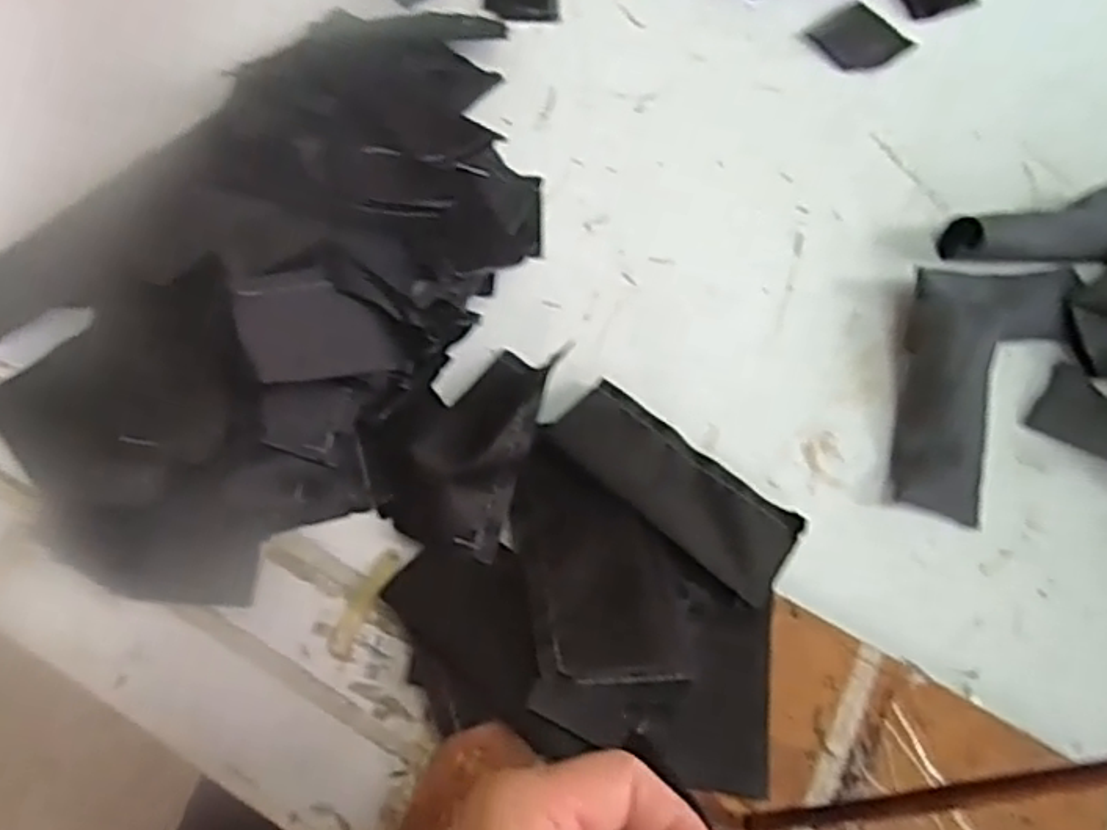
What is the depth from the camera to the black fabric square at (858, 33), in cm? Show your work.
Opposite edges: (802, 34), (915, 44)
True size across the view ≈ 7.1 cm
Size in the image = sqrt((915 - 802)^2 + (44 - 34)^2) = 113 px
Focal length ≈ 890 px
Depth = focal length * true size / size in the image = 890 * 7.1 / 113 = 55.9 cm
